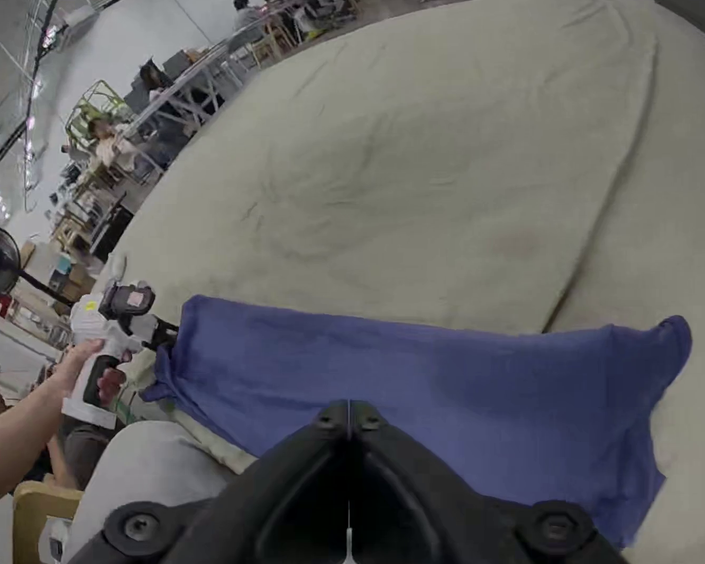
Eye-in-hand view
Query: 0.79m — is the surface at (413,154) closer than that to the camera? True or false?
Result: true
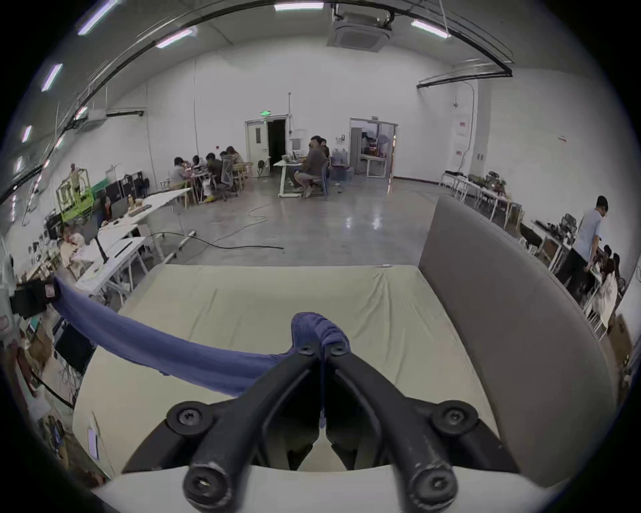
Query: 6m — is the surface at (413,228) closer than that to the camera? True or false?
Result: true
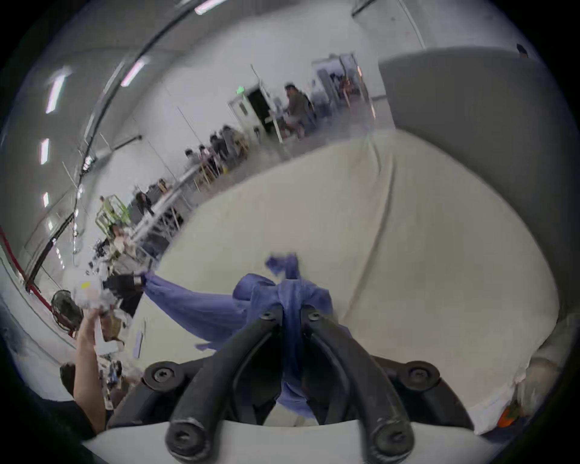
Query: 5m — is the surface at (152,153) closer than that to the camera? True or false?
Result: false
